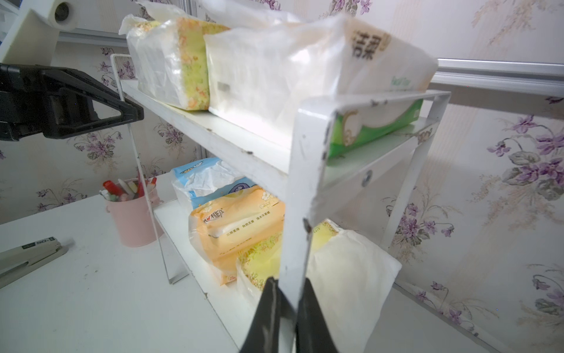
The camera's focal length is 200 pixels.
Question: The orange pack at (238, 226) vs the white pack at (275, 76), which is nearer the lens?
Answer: the white pack

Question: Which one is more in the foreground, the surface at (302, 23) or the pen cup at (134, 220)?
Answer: the surface at (302, 23)

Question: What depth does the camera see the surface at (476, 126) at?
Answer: 30.1 cm

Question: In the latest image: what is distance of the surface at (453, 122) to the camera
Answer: 31.7 cm

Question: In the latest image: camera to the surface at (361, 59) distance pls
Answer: 7.2 cm

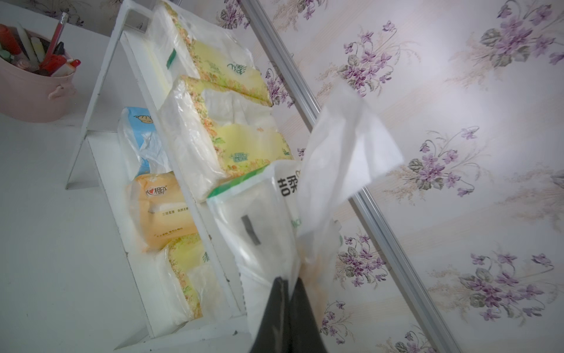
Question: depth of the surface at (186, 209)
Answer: 31.1 cm

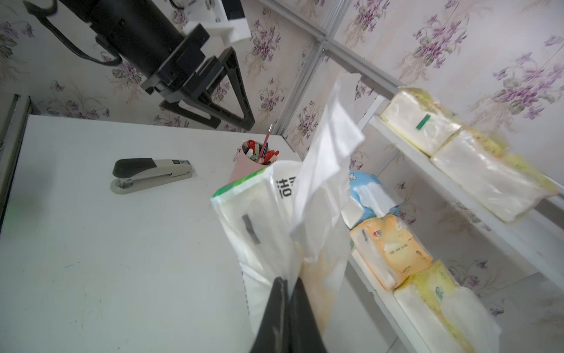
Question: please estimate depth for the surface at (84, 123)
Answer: 46.4 cm

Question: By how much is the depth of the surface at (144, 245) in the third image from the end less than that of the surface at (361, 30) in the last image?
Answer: 17.2 cm

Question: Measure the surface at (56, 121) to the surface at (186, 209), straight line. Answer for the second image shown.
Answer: 35.2 cm

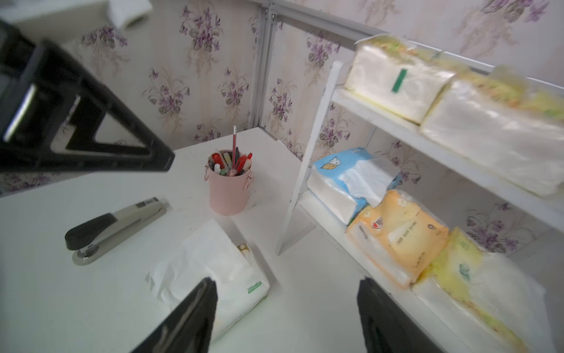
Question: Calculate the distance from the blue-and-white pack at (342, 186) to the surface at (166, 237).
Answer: 36.2 cm

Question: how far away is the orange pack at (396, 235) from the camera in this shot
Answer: 27.8 cm

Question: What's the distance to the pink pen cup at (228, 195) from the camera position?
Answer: 44.4 cm

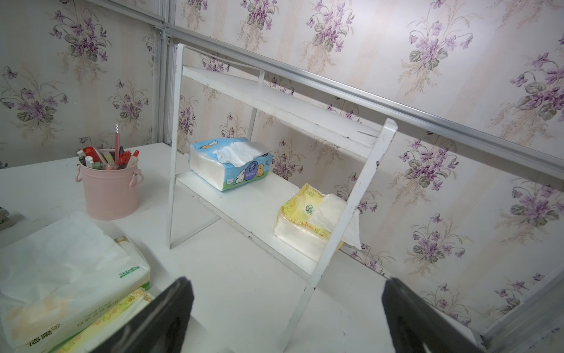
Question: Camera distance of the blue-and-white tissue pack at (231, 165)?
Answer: 34.4 cm

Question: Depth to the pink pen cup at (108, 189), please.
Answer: 40.4 cm

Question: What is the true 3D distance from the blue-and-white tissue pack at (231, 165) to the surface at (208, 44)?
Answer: 46.4 cm

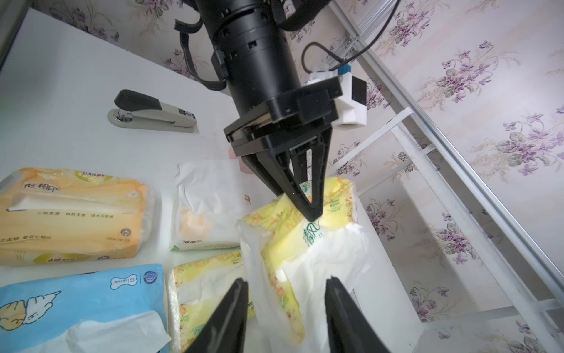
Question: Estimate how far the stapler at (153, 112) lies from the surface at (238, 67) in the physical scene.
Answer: 31.8 cm

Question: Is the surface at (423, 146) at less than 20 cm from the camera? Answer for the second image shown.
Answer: no

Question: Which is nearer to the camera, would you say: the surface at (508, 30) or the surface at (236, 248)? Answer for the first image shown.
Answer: the surface at (236, 248)

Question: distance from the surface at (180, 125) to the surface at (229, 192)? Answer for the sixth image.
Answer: 18.8 cm

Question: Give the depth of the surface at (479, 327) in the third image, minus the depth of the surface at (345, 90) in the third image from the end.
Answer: 5.8 cm

